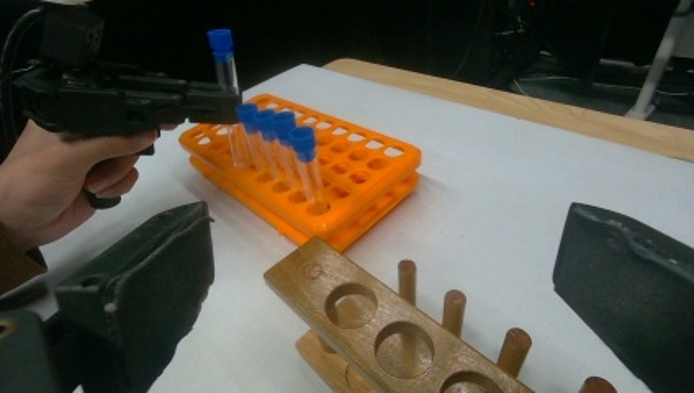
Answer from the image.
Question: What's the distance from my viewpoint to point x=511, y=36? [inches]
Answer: 66.3 in

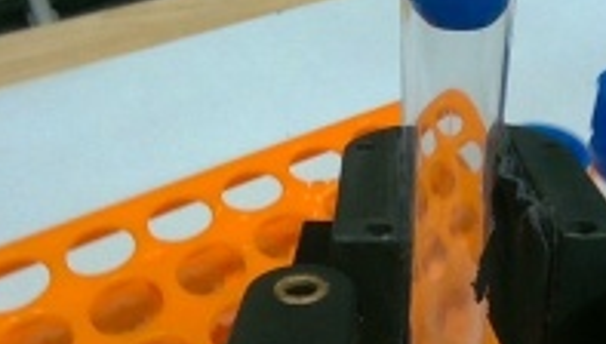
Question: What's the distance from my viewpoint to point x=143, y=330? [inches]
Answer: 6.7 in

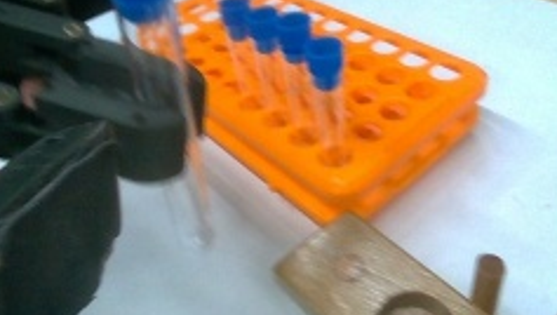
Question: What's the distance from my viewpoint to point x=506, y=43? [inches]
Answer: 14.8 in

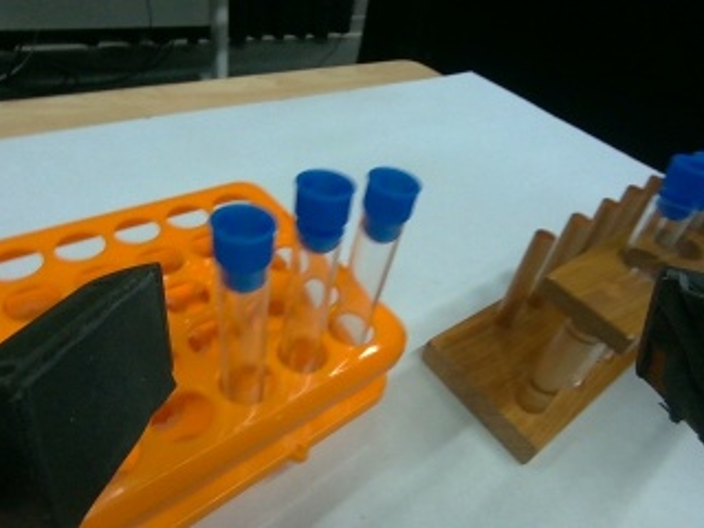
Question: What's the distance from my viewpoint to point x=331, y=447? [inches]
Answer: 7.8 in

